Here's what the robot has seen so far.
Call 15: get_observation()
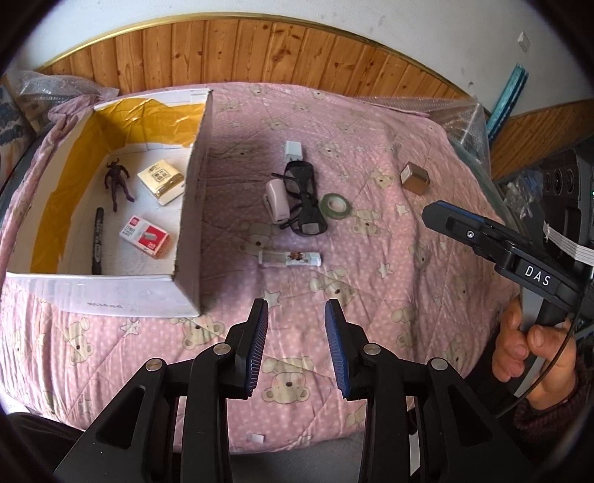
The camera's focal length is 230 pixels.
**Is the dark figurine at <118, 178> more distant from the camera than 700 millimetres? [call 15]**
No

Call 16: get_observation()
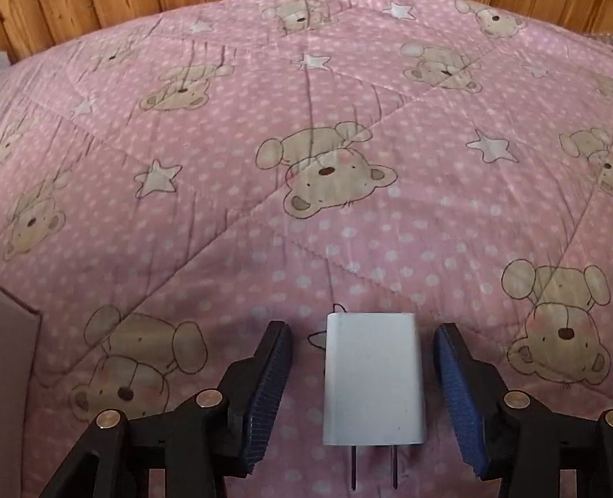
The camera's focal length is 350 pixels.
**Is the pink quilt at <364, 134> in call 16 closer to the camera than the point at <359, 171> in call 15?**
Yes

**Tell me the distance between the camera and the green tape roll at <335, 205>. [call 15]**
360 millimetres

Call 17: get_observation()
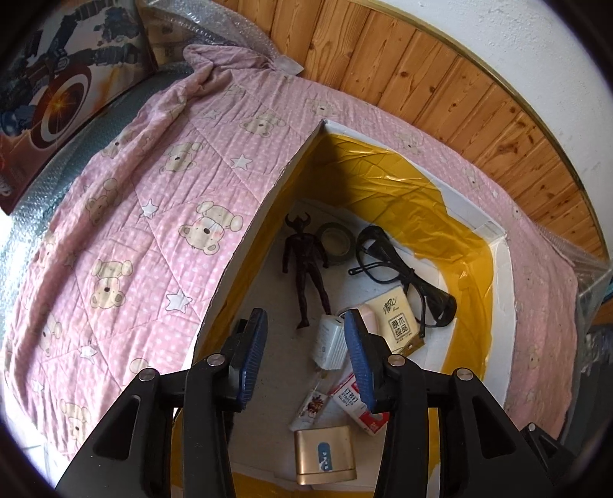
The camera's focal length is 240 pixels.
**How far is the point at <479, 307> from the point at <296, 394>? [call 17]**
205 millimetres

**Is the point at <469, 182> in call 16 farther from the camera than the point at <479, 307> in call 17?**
No

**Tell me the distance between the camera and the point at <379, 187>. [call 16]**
157 millimetres

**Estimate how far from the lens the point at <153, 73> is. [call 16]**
232 millimetres

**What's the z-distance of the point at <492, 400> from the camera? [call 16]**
72 millimetres

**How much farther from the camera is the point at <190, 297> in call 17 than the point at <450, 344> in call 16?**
110 millimetres

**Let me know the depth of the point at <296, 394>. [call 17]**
196 millimetres

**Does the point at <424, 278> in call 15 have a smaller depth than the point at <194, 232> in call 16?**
No

